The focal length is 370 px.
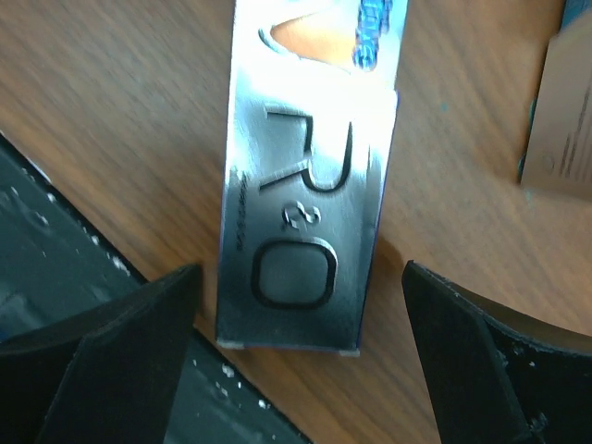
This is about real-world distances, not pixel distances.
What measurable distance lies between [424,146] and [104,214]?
12.9 centimetres

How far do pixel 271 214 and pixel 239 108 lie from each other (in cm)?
3.1

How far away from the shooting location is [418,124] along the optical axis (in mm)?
141

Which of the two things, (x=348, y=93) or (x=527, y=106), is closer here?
(x=348, y=93)

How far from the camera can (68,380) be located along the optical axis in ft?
0.23

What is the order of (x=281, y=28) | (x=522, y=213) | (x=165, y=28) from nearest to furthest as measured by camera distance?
(x=281, y=28)
(x=165, y=28)
(x=522, y=213)

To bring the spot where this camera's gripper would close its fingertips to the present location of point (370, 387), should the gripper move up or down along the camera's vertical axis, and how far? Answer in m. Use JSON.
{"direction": "down", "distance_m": 0.057}

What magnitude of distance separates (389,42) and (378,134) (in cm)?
2.4

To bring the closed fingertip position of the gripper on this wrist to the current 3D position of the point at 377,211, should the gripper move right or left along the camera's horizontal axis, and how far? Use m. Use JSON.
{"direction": "right", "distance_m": 0.024}

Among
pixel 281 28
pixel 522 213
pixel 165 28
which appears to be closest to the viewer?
pixel 281 28

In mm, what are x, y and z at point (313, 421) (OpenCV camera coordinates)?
(5, 93, 174)

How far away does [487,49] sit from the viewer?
135 mm

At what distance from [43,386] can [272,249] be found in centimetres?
6.3

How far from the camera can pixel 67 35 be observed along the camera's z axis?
12.7cm

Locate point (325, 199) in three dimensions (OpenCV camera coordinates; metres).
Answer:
(0.006, -0.008, 0.107)

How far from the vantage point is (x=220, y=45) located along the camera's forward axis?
13.0cm

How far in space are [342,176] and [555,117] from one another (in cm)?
8.4

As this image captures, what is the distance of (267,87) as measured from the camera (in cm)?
9.8

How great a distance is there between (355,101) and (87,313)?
9.1 cm

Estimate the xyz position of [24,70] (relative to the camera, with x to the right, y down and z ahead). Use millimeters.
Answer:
(-100, -56, 129)

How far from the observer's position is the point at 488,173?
147 mm

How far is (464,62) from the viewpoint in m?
0.14

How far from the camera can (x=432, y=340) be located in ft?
0.37

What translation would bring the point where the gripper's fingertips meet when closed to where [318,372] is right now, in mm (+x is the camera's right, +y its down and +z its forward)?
(8, 49, 18)

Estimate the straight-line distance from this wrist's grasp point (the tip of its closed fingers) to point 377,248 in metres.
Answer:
0.03

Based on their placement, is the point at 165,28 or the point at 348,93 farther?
the point at 165,28

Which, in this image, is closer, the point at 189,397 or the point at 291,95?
the point at 291,95
